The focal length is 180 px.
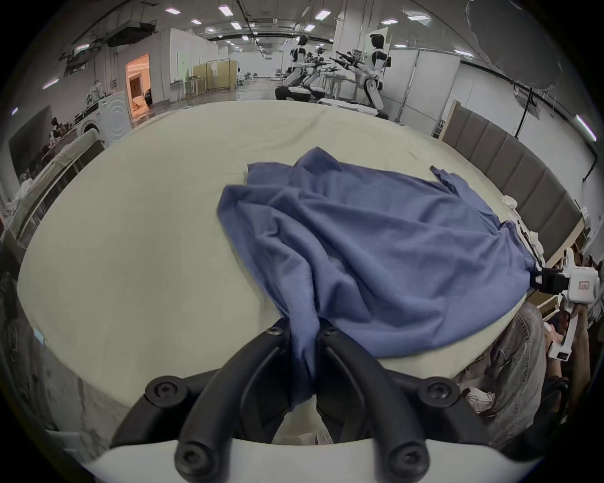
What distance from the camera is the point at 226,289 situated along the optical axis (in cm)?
12.9

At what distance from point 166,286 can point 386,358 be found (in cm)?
19.7

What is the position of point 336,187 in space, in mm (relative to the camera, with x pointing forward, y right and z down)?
(224, 45, -71)

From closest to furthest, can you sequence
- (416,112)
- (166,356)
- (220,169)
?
(166,356)
(220,169)
(416,112)

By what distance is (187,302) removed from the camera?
11.6cm

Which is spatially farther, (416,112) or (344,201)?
(416,112)

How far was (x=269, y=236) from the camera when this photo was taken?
16.8 cm

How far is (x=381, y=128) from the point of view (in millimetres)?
601

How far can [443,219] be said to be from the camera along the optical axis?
0.746 feet

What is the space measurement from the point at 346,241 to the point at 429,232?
13.5 centimetres

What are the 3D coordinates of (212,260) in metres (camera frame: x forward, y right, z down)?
(0.144, -0.079, 0.016)

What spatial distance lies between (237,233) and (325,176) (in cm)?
14.4

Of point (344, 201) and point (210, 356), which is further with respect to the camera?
point (344, 201)

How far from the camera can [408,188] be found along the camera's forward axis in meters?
0.26

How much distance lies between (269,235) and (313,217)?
0.165 ft

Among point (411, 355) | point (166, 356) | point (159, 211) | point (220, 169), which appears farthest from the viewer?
point (220, 169)

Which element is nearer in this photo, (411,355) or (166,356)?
(166,356)

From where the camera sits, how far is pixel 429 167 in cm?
39.2

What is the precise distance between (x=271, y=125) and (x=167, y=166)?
279 mm

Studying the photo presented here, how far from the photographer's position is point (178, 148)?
0.965 feet

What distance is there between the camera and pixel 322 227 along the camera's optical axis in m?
0.18

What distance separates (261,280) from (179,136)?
0.47m

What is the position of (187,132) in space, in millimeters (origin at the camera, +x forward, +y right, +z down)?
(364, -317, -302)
